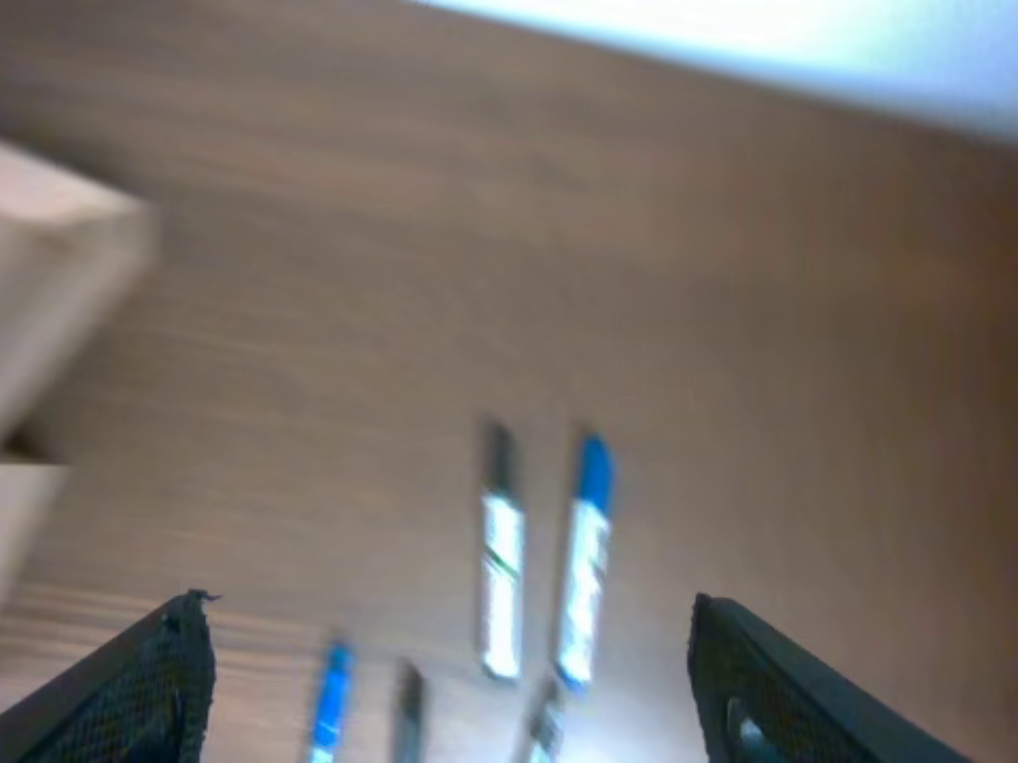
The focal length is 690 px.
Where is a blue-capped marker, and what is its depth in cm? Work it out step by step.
Pixel: (592, 509)
Edges: (572, 689), (601, 439)
Apparent span = √((601 - 572)² + (689 - 439)²) = 252 px
Actual span ≈ 14.8 cm
Depth = focal length × actual span / apparent span = 690 × 14.8 / 252 = 40.5 cm
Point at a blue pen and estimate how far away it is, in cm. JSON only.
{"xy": [331, 700], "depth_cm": 37.8}
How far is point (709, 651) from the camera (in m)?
0.088
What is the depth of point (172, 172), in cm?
40.4
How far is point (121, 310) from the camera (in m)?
0.389
